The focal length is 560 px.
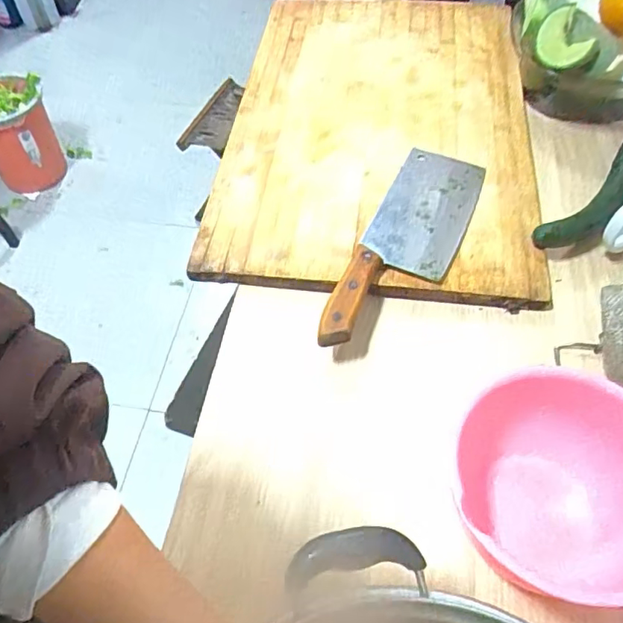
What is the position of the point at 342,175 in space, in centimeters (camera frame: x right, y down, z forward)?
(3.5, -15.5, 64.4)

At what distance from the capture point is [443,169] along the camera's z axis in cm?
65.8

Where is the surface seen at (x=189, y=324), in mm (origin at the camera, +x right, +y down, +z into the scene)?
(-320, 33, 1460)

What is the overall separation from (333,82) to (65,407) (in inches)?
25.19

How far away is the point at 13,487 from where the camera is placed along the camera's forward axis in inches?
8.90

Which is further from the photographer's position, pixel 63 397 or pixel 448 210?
pixel 448 210

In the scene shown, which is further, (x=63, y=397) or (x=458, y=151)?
(x=458, y=151)

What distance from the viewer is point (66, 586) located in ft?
0.761

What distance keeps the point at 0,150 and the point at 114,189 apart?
330 millimetres

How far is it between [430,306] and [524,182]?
0.692 feet

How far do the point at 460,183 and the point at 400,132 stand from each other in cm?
11.4

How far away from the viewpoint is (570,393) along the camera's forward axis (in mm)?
410

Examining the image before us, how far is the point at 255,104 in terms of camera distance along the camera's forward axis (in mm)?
744

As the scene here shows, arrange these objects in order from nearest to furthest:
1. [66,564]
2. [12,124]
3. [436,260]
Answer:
1. [66,564]
2. [436,260]
3. [12,124]

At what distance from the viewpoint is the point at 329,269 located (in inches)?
22.08

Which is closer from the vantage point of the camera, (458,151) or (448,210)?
(448,210)

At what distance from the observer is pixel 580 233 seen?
0.571 m

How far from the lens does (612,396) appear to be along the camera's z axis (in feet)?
1.297

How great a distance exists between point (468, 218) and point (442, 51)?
33.7cm

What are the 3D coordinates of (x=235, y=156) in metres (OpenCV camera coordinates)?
(-0.092, -0.188, 0.681)

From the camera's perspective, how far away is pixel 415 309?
57.9 centimetres

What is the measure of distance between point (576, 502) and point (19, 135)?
167.2 centimetres

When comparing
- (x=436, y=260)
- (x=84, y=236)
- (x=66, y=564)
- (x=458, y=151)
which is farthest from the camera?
(x=84, y=236)
